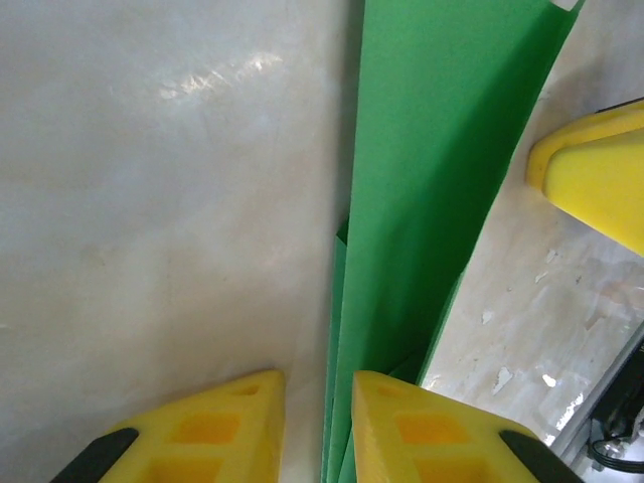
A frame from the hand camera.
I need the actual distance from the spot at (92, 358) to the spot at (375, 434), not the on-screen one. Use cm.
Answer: About 4.9 cm apart.
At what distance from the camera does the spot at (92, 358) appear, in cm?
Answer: Estimated at 6.6 cm.
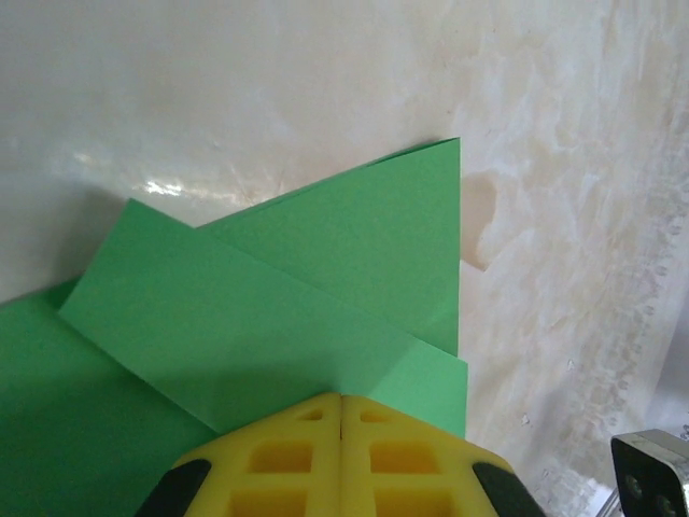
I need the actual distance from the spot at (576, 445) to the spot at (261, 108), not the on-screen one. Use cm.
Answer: About 32.1 cm apart.
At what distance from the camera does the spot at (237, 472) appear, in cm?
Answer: Estimated at 6.1 cm.
